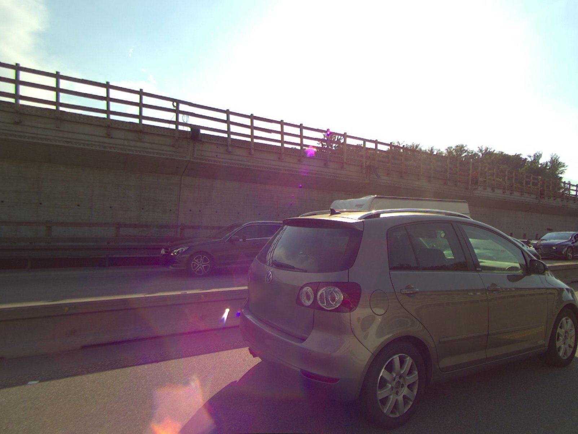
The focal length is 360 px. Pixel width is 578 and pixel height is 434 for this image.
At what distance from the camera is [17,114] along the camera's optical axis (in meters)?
11.6

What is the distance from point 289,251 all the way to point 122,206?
13719 mm

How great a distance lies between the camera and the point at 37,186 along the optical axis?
12752 millimetres

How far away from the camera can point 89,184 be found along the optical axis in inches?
537

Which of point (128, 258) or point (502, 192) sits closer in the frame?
point (128, 258)

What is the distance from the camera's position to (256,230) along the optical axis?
2.28m

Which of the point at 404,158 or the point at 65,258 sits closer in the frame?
the point at 65,258

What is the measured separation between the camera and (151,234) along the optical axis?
1351 cm

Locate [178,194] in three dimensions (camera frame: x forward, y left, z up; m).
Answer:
(15.43, 4.81, 0.94)

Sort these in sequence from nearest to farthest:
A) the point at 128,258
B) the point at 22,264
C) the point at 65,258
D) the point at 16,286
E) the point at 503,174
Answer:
the point at 16,286
the point at 22,264
the point at 65,258
the point at 128,258
the point at 503,174

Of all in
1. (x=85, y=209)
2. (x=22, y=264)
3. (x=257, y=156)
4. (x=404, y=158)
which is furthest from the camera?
(x=404, y=158)

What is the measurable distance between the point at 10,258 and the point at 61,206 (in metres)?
3.23

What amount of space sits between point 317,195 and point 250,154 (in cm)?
499

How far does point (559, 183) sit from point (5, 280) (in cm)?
4030

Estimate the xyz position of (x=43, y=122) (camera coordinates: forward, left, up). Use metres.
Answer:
(11.98, 8.39, 3.09)

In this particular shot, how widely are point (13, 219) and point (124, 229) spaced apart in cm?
378

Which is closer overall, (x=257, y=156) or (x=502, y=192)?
(x=257, y=156)

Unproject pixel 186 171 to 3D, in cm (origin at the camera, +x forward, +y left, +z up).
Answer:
(1542, 446, 192)

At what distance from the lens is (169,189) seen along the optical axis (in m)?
15.2

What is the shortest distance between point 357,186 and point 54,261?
15.2 m

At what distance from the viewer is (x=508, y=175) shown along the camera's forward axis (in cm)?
2824

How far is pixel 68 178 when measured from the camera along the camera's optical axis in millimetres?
13265

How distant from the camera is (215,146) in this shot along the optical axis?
50.1ft
